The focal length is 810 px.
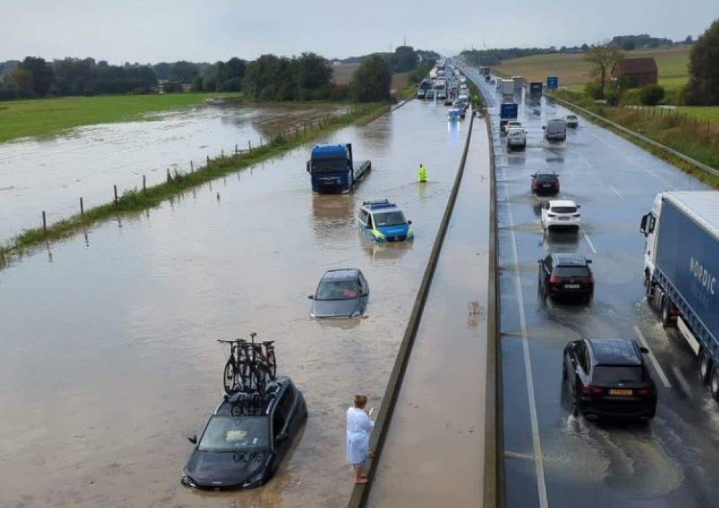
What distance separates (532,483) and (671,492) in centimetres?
216

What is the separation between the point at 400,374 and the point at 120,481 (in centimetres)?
617

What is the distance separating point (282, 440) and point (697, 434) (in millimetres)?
7568

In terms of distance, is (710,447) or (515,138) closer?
(710,447)

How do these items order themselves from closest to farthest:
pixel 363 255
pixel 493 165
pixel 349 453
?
pixel 349 453, pixel 363 255, pixel 493 165

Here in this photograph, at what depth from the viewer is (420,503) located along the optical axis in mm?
12516

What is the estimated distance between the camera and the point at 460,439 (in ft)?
47.6

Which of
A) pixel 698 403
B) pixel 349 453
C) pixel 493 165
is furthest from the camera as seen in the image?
pixel 493 165

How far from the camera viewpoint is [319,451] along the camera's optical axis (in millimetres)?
14703

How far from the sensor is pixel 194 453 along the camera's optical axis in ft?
45.3

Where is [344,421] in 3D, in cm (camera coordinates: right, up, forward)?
(-29, -327, 1587)

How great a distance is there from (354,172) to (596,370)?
33.5 metres

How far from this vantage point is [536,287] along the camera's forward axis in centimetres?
2469

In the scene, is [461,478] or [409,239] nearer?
[461,478]

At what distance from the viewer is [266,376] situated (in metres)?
16.6

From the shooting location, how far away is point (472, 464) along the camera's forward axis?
44.5 ft

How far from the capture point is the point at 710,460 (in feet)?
45.5

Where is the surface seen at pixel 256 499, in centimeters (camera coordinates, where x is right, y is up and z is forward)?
(-167, -397, 1309)

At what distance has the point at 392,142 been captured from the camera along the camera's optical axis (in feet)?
236

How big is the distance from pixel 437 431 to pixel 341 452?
70.9 inches

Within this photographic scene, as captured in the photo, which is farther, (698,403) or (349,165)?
(349,165)

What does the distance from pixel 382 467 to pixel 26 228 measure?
3173cm

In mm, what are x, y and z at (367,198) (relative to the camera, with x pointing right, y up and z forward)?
(402, 2967, 43125)
